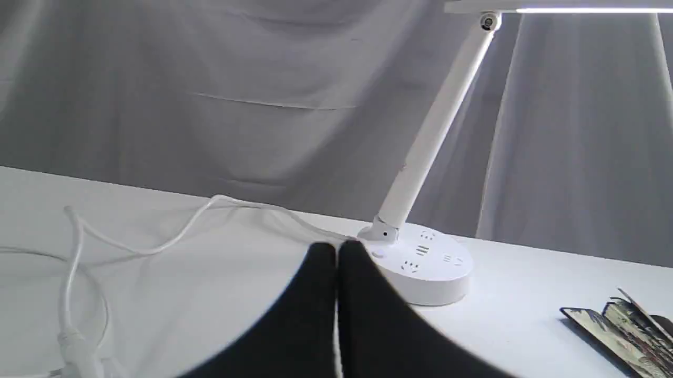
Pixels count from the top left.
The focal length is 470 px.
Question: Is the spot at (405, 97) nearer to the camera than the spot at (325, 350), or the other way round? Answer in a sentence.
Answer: The nearer one is the spot at (325, 350).

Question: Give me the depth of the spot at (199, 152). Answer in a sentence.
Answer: The depth is 156 cm.

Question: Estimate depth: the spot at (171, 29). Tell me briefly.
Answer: Roughly 147 cm.

